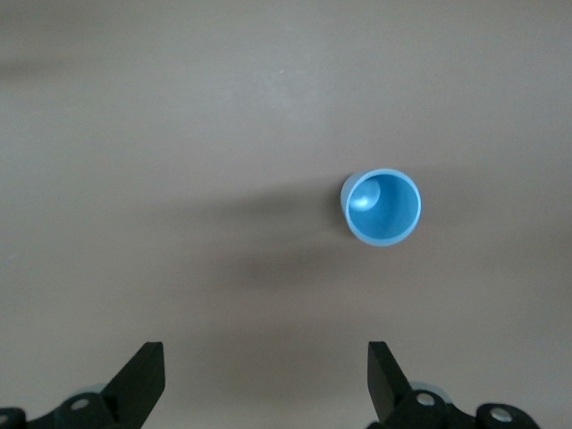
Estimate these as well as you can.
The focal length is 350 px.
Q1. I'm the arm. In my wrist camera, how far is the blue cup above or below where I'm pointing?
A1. up 6.2 cm

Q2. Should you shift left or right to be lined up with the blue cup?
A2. right

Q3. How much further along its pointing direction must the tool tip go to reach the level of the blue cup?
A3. around 29.4 cm

